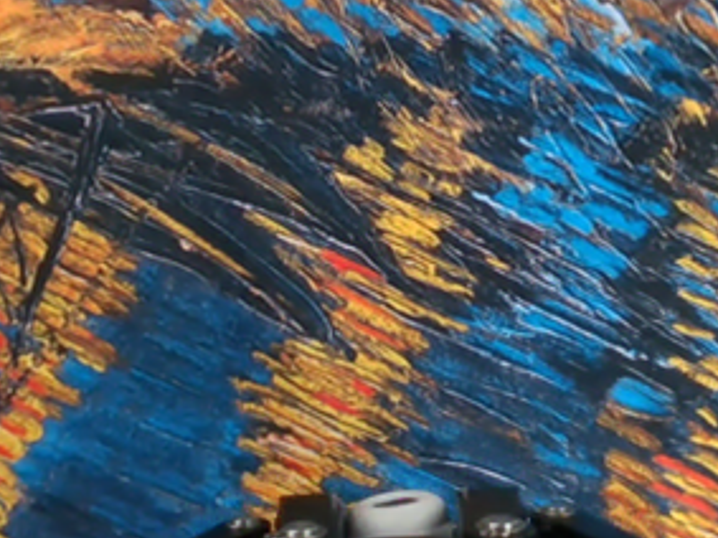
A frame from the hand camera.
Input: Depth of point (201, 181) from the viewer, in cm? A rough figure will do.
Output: Looking through the camera, point (201, 181) is about 45 centimeters away.
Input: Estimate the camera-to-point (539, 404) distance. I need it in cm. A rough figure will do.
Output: In this image, the depth of point (539, 404) is roughly 45 centimeters.
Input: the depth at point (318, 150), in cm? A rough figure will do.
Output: The estimated depth of point (318, 150) from the camera is 45 centimeters.
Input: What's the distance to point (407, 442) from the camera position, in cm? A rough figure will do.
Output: The estimated depth of point (407, 442) from the camera is 45 centimeters.
